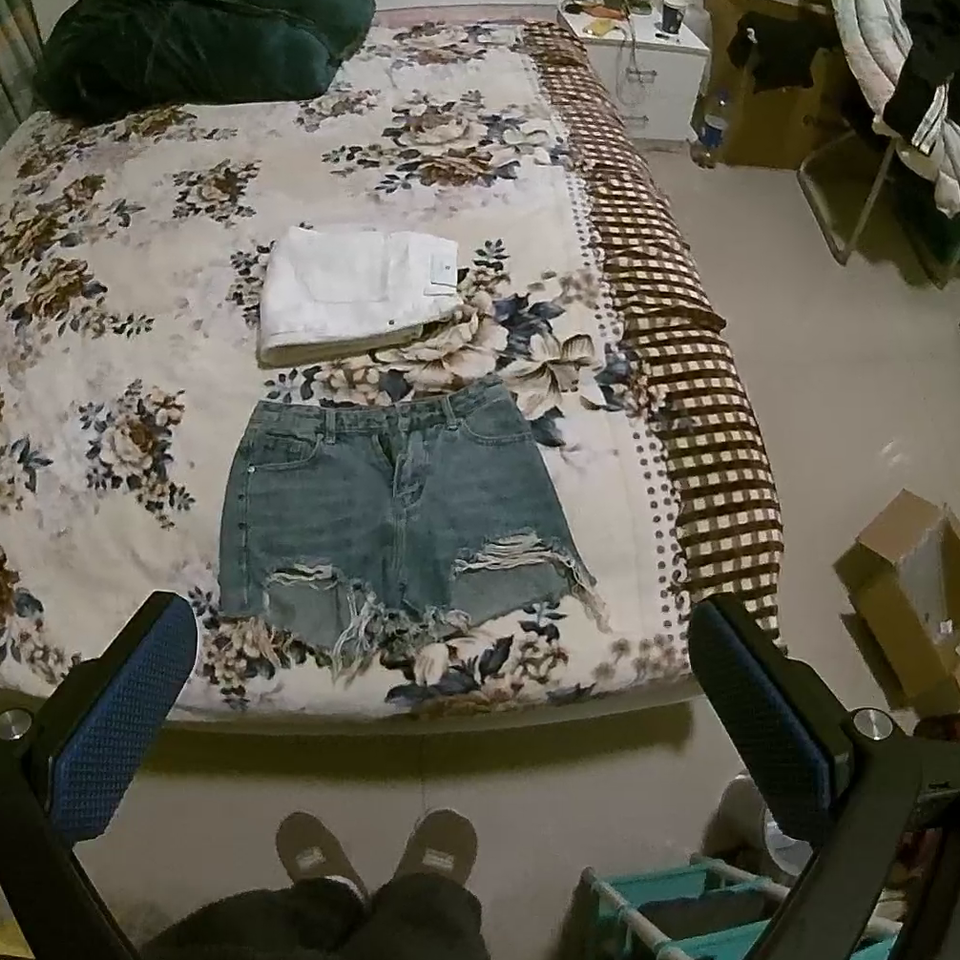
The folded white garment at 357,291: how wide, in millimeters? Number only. 306
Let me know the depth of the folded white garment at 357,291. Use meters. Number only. 0.882
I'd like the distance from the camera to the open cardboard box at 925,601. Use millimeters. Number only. 903
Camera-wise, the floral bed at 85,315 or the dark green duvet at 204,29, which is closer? floral bed
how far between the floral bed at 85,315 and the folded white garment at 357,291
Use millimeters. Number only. 528
